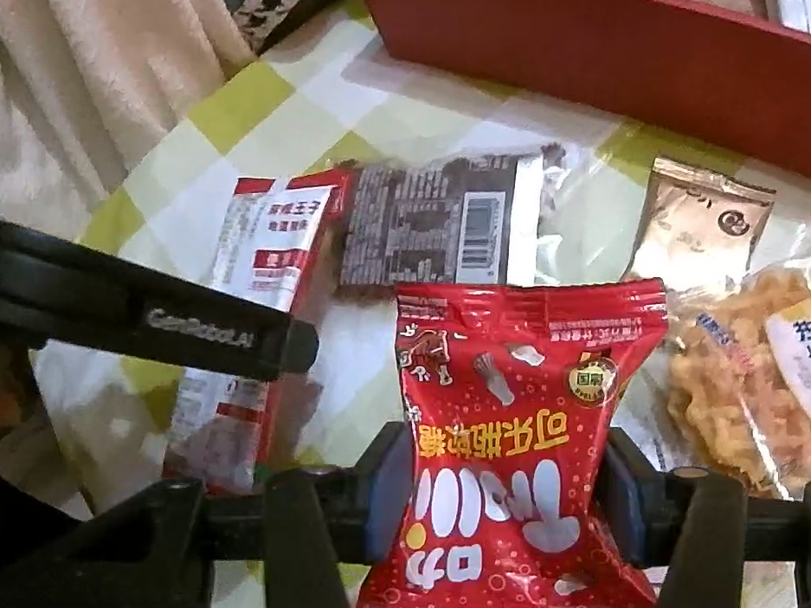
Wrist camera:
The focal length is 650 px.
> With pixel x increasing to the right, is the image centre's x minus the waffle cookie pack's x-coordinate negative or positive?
negative
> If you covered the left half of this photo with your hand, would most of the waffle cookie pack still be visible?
yes
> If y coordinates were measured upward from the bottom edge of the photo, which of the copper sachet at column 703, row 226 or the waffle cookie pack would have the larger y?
the copper sachet
